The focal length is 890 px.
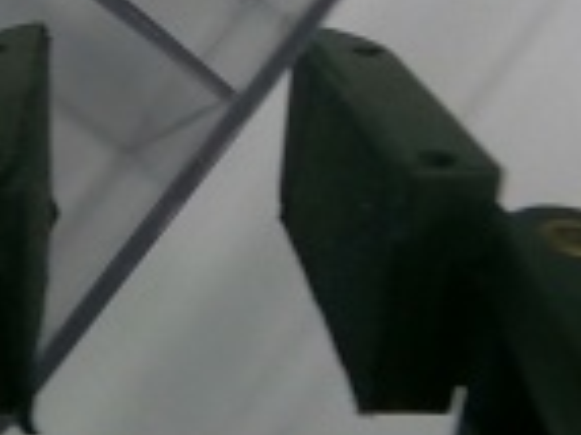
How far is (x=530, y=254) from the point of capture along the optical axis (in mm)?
80

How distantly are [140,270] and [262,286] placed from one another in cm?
2.5

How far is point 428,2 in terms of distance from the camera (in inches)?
7.60

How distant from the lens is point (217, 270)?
0.181 metres

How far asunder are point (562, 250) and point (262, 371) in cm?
10.7

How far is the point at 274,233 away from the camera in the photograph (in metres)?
0.183

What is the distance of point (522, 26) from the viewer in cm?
19.5

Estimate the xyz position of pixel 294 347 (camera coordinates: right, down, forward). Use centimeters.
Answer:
(0.0, 2.6, 18.2)

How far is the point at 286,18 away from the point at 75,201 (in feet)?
0.194

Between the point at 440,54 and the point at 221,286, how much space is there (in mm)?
67

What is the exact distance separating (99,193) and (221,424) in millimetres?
52

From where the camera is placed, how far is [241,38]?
186 mm

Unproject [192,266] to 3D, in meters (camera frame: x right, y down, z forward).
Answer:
(-0.020, 0.010, 0.180)

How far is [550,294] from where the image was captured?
0.245 ft

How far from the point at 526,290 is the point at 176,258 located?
0.111m

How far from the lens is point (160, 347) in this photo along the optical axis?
17.8 centimetres

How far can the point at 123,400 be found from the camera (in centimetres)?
17.6

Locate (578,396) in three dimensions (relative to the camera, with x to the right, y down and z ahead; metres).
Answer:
(0.019, 0.012, 0.067)
